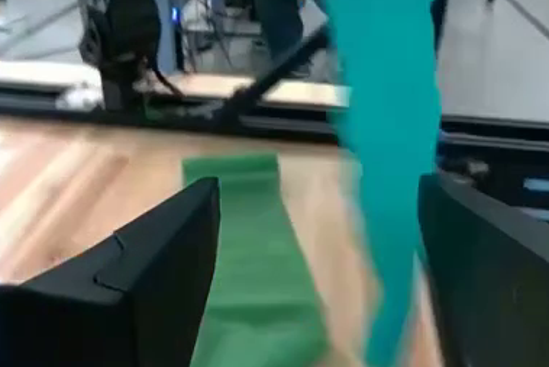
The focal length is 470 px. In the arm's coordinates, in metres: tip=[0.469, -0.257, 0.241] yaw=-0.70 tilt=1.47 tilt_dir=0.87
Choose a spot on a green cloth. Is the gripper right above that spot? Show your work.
Green cloth: pixel (262, 330)
Where the gripper would land: below the image
Gap right in the image ≈ -0.007 m
Gap up in the image ≈ 0.159 m
Image right, in the arm's axes = (cos(yaw), sin(yaw)) = (cos(-0.70), sin(-0.70)) = (0.765, -0.644)
Image up, in the arm's axes = (-sin(yaw), cos(yaw)) = (0.644, 0.765)
Move = gap right * image right + gap up * image up = -0.007 * (0.765, -0.644) + 0.159 * (0.644, 0.765) = (0.097, 0.126) m
Target = tip + move = (0.469, -0.257) + (0.097, 0.126) = (0.566, -0.131) m
Length of the move = sqrt(0.097^2 + 0.126^2) = 0.159 m
Lined up (within 0.02 m)? 0.159 >= 0.02, so no
